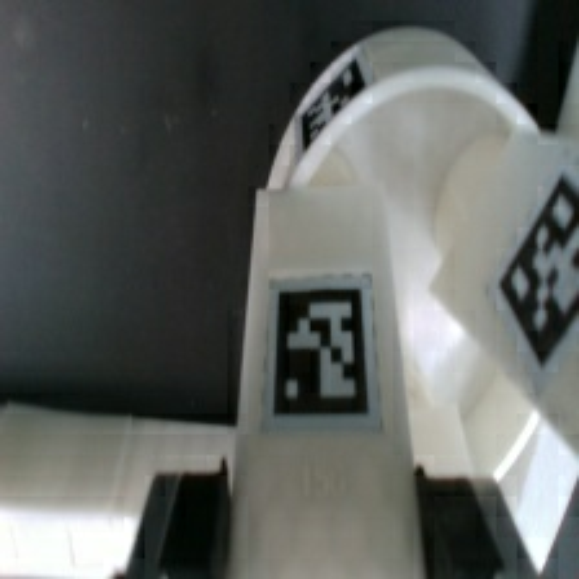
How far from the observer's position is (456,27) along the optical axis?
135mm

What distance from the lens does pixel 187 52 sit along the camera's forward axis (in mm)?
134

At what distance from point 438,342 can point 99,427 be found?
5.41 inches

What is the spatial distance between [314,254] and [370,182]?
0.181 feet

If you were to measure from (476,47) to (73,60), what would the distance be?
133 mm

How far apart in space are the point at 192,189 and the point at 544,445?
13.5 centimetres

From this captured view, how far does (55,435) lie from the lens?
165 mm

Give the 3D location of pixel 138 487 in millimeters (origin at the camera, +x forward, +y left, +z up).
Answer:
(157, 59, -44)

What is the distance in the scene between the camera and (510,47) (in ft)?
0.452

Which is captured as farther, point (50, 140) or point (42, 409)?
point (42, 409)

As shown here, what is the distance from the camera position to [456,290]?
12.5 cm

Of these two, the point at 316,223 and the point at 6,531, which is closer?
the point at 316,223

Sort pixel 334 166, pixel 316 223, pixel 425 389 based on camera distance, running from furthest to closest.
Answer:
pixel 425 389 → pixel 334 166 → pixel 316 223

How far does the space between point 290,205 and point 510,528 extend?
58 millimetres

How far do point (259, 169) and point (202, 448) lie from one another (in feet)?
0.235

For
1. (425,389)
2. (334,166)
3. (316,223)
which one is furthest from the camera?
(425,389)

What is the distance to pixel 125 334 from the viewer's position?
163 mm

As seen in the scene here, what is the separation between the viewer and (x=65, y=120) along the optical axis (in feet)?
0.456

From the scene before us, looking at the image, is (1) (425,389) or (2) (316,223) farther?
(1) (425,389)

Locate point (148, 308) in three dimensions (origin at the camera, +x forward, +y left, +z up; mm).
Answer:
(160, 57, -5)

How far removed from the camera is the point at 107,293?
158mm

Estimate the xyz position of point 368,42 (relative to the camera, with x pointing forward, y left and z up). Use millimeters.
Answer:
(133, -24, 44)

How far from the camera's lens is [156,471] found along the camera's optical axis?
0.531ft
